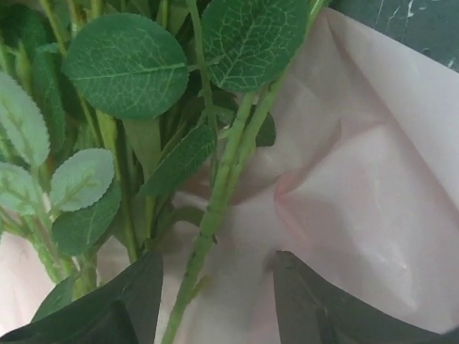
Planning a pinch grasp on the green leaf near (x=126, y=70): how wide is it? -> Roughly 3.6 cm.
